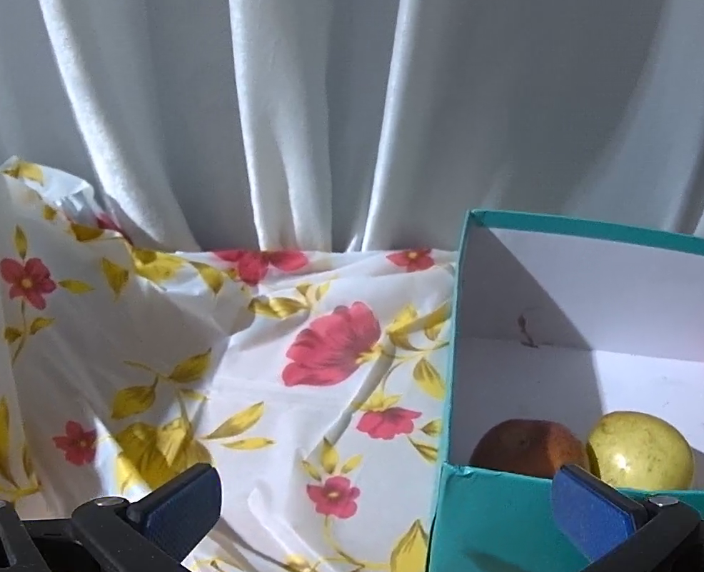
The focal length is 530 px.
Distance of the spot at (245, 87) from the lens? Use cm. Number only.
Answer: 38.2
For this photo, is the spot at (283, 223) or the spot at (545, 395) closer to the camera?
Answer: spot at (545, 395)
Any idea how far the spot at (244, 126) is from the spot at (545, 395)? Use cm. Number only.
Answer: 30.3
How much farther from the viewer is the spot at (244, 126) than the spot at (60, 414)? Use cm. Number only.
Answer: 11.5
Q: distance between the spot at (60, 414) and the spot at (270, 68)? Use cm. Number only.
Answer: 27.9
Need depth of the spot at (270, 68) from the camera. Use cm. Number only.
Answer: 37.3
